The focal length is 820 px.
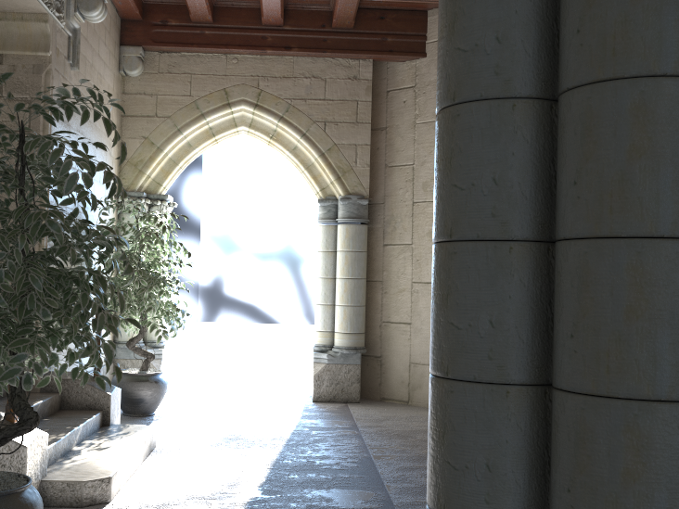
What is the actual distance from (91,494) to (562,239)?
2.83 meters

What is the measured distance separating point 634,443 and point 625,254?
27 cm

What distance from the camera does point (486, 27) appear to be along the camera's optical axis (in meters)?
1.36

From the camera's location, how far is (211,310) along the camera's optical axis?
8764mm

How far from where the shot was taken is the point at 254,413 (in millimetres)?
6230

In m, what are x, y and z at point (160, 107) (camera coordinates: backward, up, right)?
(-6.96, 1.25, -1.51)

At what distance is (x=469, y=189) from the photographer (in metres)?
1.37

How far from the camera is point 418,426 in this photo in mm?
5830

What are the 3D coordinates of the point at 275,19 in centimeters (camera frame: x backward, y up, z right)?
(-675, 192, -53)

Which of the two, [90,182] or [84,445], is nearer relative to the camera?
[90,182]

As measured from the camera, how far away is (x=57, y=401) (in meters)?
4.73

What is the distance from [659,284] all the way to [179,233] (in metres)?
7.91

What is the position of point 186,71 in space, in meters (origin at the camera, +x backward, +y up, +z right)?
(-6.98, 1.55, -1.30)

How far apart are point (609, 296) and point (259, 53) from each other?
20.0 ft

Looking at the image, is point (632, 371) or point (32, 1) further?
point (32, 1)

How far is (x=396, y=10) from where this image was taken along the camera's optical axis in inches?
275

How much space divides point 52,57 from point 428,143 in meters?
3.19

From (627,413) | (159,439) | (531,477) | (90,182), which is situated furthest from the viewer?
(159,439)

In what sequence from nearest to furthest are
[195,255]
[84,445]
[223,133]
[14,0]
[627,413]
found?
[627,413] < [84,445] < [14,0] < [223,133] < [195,255]

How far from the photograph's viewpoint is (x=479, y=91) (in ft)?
4.48

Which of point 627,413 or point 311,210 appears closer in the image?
point 627,413

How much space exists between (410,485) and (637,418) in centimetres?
304

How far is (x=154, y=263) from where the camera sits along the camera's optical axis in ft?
19.4
